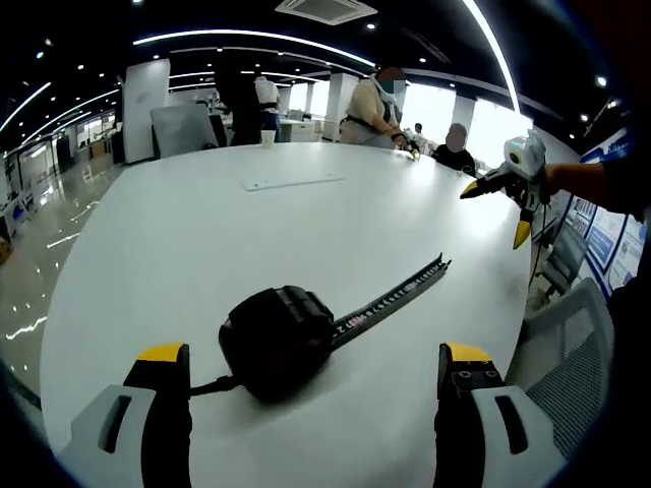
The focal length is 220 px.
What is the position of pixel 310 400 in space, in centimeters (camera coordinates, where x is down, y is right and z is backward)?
(13.1, -0.9, -15.6)

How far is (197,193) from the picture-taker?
456mm

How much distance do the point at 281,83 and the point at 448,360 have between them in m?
7.025

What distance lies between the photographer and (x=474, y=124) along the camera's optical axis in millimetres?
3168

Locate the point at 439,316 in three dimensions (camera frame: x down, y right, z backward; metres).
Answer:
(0.090, 0.160, -0.250)

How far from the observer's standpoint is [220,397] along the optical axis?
0.462 ft

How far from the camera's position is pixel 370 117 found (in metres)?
1.250

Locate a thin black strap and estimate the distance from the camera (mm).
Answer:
(202,385), 143 mm

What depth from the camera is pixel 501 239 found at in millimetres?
504

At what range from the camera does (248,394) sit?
14.9cm

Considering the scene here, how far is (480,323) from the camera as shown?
240 millimetres

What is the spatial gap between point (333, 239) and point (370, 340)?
0.191m

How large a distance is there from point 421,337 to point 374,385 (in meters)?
0.088

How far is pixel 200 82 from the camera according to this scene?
3827mm

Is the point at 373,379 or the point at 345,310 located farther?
the point at 345,310

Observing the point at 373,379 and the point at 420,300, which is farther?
the point at 420,300

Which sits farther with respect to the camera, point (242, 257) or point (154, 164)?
point (154, 164)

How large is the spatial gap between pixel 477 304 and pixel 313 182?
0.500 m
